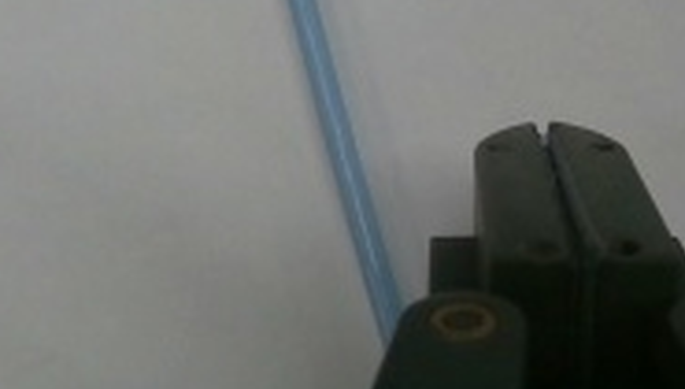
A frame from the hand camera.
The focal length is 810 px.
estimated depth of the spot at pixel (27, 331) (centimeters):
14
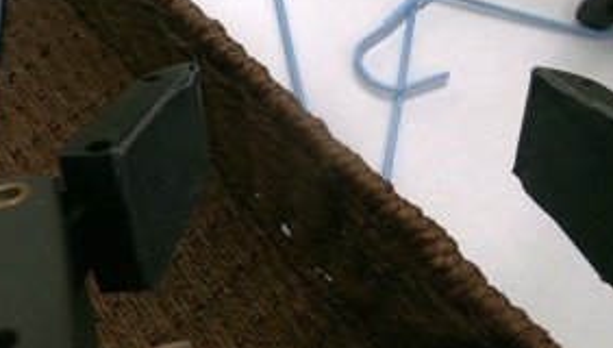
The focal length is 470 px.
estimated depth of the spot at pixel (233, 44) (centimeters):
15
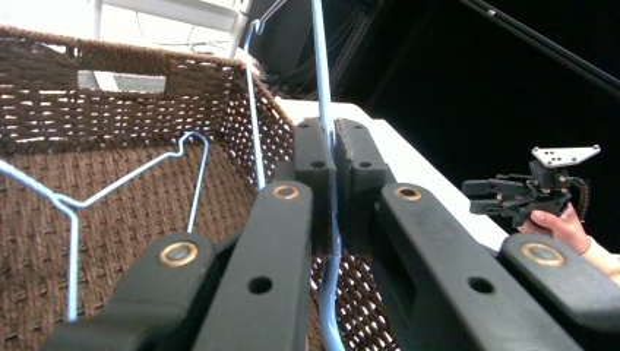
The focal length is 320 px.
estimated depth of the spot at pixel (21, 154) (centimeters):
29
